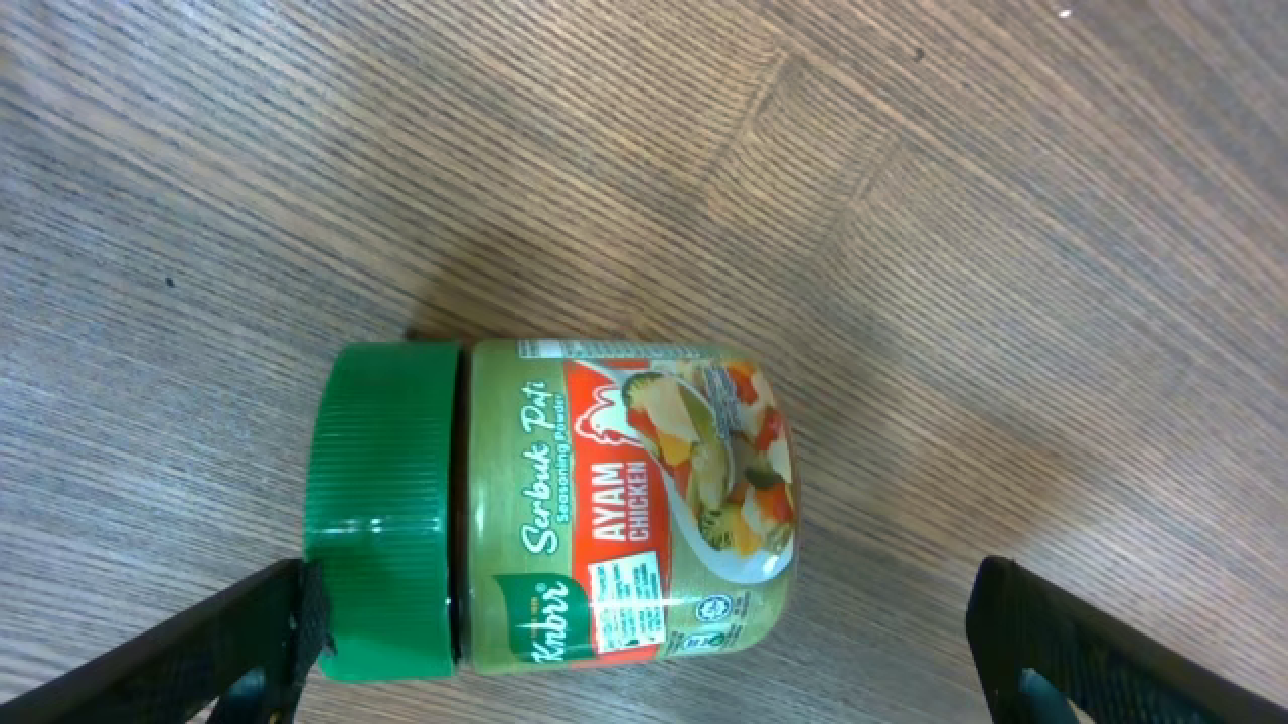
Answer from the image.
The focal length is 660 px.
How long is the jar at pixel (552, 501) from one end to the other in centimetres?
8.8
Teleop here, how wide is the printed white label at pixel (628, 576) so I can set the jaws in centimetres?
1.3
teleop here, will the jar at pixel (552, 501) fit between the pads at 4.7 cm open?
No.
For this image, determine the depth of the jar at pixel (552, 501). I need it in centimetres.
11.3
